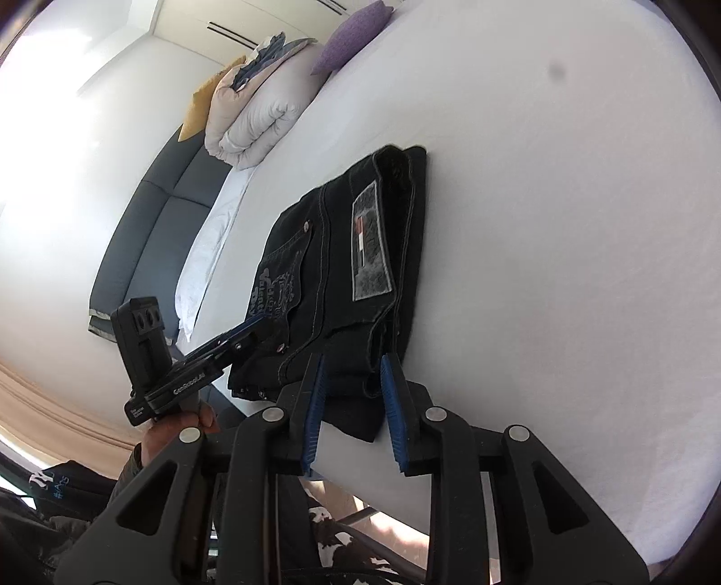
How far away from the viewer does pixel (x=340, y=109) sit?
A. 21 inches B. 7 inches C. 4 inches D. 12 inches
A
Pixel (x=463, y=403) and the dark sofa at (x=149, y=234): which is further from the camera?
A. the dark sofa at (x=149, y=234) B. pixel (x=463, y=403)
A
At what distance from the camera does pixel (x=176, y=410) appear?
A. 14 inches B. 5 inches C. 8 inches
C
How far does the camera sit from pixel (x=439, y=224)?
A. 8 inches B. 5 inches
A
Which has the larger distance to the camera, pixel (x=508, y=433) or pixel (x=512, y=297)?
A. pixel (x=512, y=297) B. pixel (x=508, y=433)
A
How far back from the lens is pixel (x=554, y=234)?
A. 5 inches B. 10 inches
A
